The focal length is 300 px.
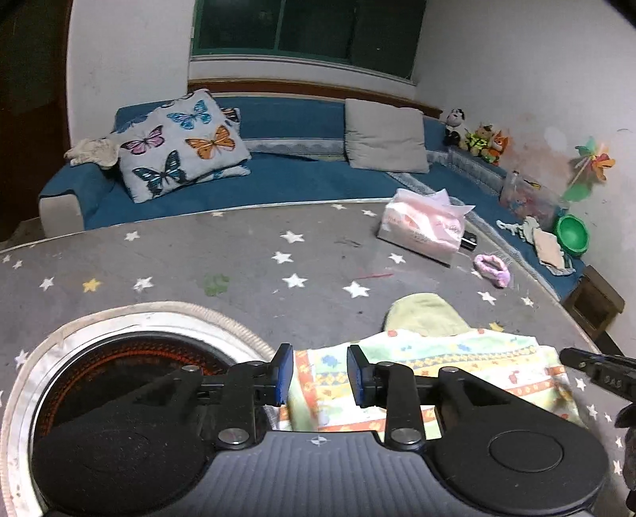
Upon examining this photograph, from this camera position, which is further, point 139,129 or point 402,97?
point 402,97

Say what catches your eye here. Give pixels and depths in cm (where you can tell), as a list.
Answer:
- striped baby garment (480, 361): 25.0 cm
- gray star table cover (198, 263): 33.6 cm
- stove ring (131, 321)

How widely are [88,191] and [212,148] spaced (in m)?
0.595

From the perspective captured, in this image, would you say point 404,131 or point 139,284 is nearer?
point 139,284

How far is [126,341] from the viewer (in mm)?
237

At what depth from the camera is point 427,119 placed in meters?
1.849

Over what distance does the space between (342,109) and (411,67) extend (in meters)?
1.460

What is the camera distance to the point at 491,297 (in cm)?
36.9

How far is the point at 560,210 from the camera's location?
1278mm

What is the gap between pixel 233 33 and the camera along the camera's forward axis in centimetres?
162.5

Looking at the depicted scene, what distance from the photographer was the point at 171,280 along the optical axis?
307mm

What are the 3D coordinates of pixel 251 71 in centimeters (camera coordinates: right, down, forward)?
(-50.6, -151.4, 172.5)

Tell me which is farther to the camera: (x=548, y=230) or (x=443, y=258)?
(x=548, y=230)

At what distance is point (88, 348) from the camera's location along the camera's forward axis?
220mm

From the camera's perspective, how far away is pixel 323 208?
0.487 m

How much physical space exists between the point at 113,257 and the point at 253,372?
33.6cm

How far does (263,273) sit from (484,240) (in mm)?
418

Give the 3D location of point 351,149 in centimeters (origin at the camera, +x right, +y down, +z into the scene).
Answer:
(19.3, -80.7, 171.5)
